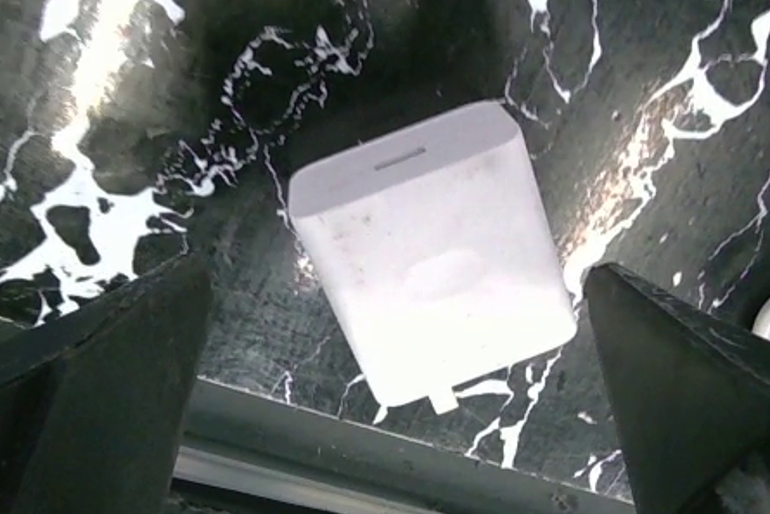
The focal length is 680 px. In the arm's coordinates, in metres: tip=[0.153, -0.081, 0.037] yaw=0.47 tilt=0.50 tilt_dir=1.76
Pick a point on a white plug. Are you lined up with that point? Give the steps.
White plug: at (433, 248)
Going straight down, the gripper lands at: (402, 271)
Error right in the image ≈ 0.007 m
Error up in the image ≈ 0.005 m
Image right, in the arm's axes = (cos(yaw), sin(yaw)) = (cos(0.47), sin(0.47)) = (0.892, 0.453)
Image up, in the arm's axes = (-sin(yaw), cos(yaw)) = (-0.453, 0.892)
Move = error right · image right + error up · image up = 0.007 · (0.892, 0.453) + 0.005 · (-0.453, 0.892) = (0.004, 0.008) m
Goal = tip + move = (0.153, -0.081) + (0.004, 0.008) = (0.157, -0.073) m
Distance to move = √(0.004² + 0.008²) = 0.009 m
Lined up (within 0.02 m)? 0.009 < 0.02, so yes
